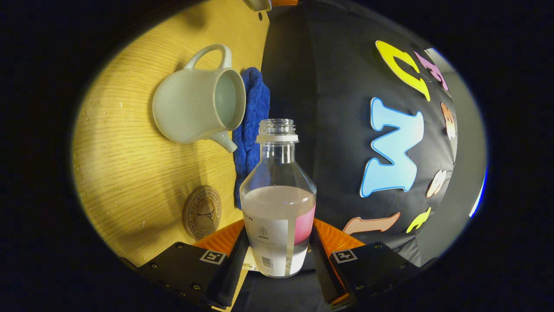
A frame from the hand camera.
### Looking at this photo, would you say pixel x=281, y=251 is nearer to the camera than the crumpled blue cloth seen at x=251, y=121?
Yes

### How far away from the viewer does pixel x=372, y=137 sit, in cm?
36 cm

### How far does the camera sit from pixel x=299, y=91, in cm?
37 cm

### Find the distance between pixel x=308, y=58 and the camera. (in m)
0.33 m

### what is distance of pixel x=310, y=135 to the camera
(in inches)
16 in

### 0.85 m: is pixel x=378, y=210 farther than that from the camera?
No

